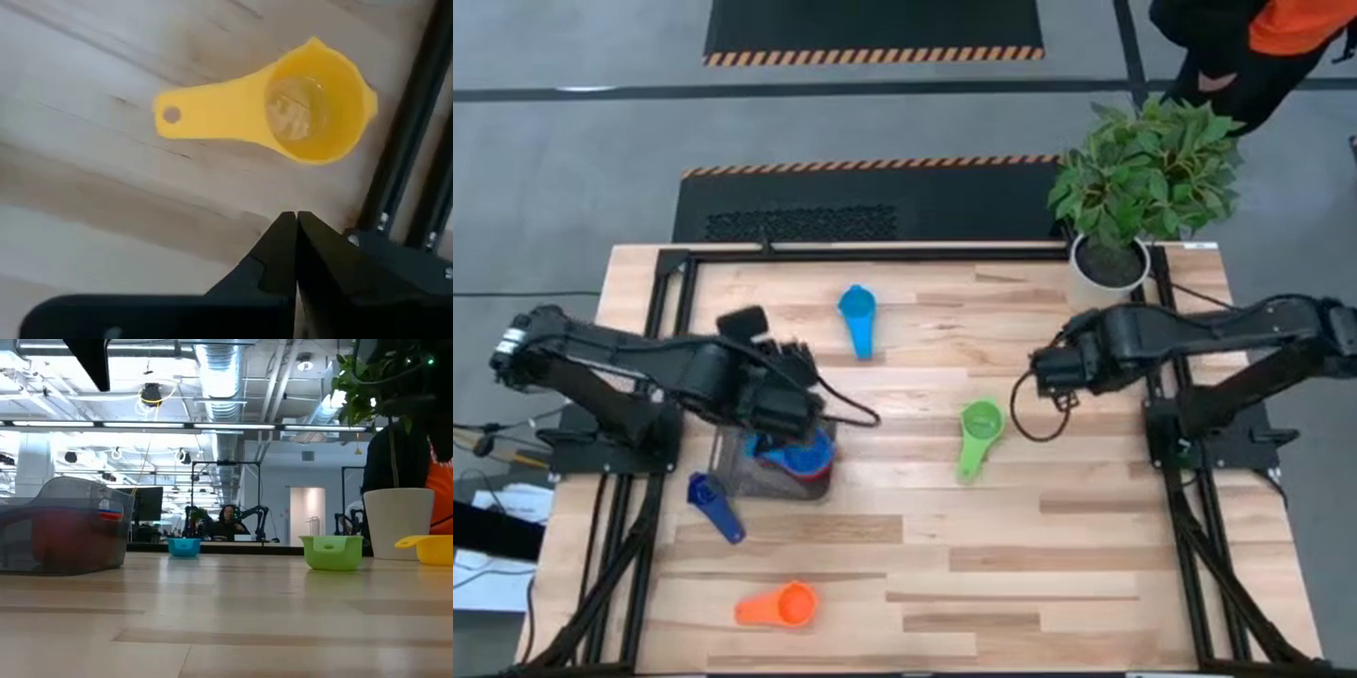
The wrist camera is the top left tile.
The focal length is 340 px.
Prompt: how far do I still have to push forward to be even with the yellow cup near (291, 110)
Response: About 16.9 cm.

